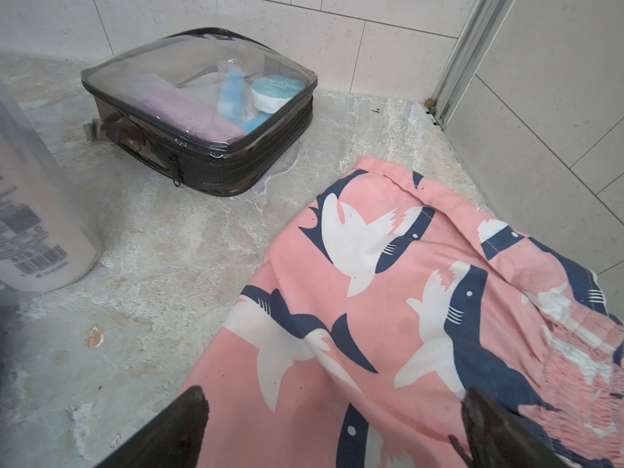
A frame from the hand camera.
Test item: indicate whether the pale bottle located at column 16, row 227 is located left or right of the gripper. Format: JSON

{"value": "left"}

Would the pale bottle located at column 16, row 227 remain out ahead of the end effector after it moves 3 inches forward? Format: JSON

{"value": false}

